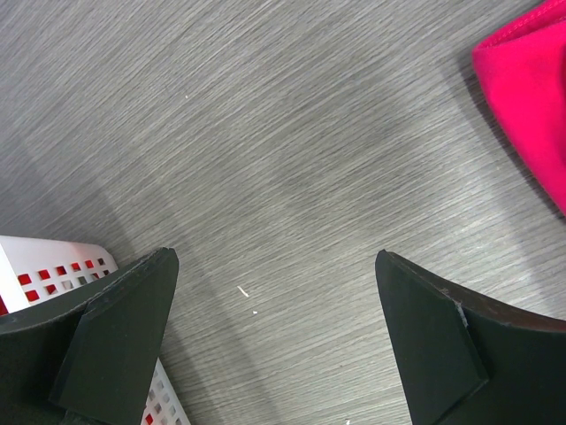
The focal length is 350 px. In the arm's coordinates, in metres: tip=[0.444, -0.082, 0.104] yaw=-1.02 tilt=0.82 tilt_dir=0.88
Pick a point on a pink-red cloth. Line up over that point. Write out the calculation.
Pink-red cloth: pixel (519, 62)
Going straight down, the gripper lands at: (320, 228)
Offset right in the image ~ 0.102 m
Offset up in the image ~ 0.088 m
Image right, in the arm's axes = (cos(yaw), sin(yaw)) = (cos(-1.02), sin(-1.02)) = (0.523, -0.852)
Image up, in the arm's axes = (-sin(yaw), cos(yaw)) = (0.852, 0.523)
Move = offset right * image right + offset up * image up = 0.102 * (0.523, -0.852) + 0.088 * (0.852, 0.523) = (0.128, -0.041) m
New position = tip + move = (0.444, -0.082) + (0.128, -0.041) = (0.572, -0.123) m
Distance to move = sqrt(0.128**2 + (-0.041)**2) = 0.134 m
Lined up already (within 0.02 m)? 0.134 >= 0.02, so no
